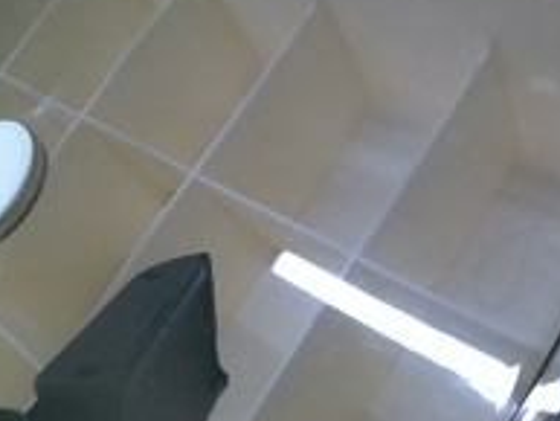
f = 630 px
Which one is closer to the lens, point (309,254) or point (59,59), in this image?

Point (309,254).

In this picture, how far from the camera is point (425,94)? No need to be exact.

Its depth is about 19 cm.

How far off is point (262,169) from point (120,74)? No need to be exact.

The distance is about 6 cm.

Depth of point (120,74) from the viewer? No need to be exact.

Estimated at 21 cm.

Depth reading at point (262,169)? No need to be exact.

About 19 cm from the camera.

Camera distance of point (120,88)? No need to be exact.

22 cm or so.

